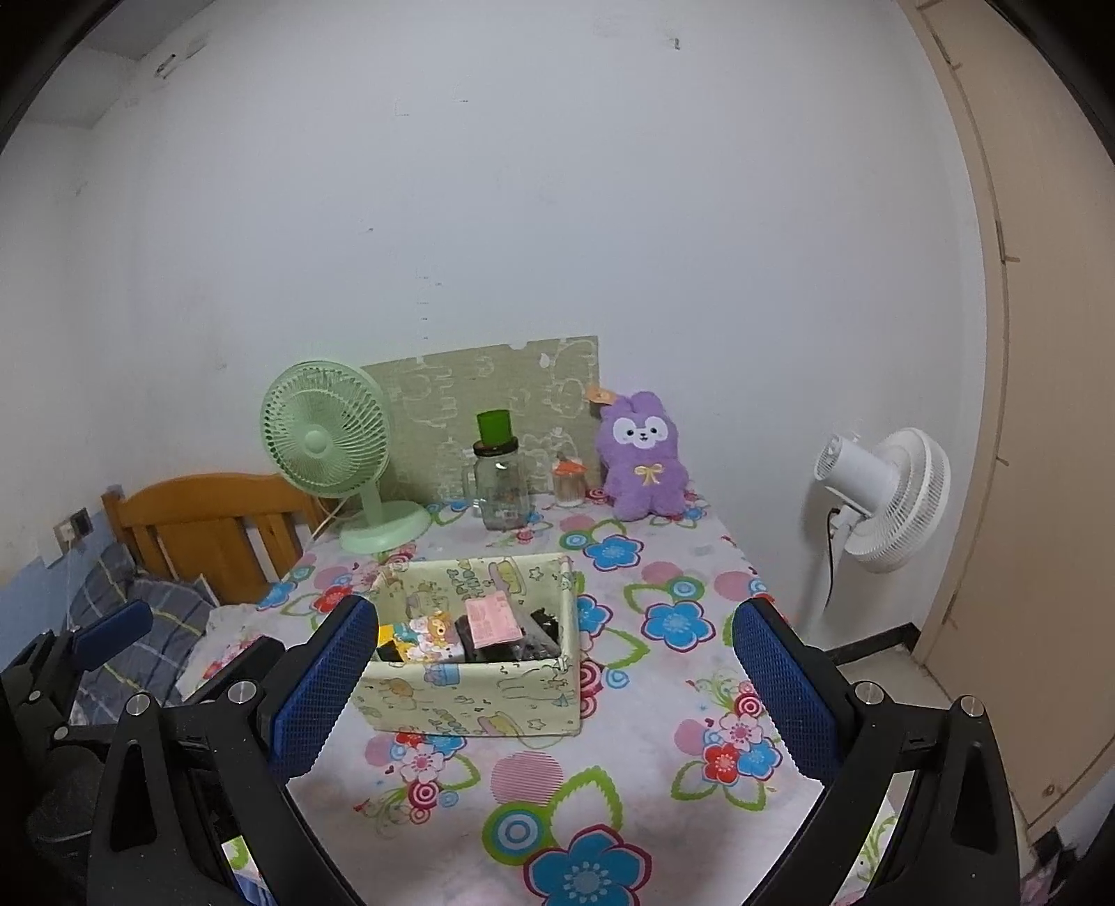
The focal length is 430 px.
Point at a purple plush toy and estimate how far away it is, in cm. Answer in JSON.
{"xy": [636, 442], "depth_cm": 68.1}
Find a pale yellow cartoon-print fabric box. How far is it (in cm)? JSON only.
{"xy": [520, 696], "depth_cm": 29.5}
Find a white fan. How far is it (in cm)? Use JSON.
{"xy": [892, 488], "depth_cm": 60.5}
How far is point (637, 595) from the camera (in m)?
0.500
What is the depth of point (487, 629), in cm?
33.3
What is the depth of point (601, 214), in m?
0.642
